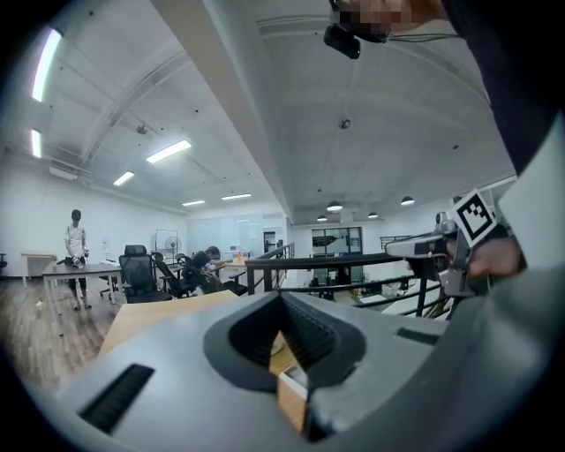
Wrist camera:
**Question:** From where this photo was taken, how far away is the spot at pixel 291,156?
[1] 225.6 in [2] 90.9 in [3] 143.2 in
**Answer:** 3

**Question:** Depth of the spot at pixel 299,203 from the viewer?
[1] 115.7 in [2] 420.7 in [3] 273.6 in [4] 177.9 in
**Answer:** 3

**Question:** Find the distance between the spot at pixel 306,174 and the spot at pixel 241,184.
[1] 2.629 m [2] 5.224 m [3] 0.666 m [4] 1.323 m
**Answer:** 1

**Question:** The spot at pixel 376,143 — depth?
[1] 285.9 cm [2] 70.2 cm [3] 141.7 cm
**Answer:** 1

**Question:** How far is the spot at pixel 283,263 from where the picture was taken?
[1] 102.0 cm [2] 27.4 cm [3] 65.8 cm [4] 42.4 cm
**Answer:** 1

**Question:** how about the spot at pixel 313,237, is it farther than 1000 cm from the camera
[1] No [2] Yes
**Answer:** 1

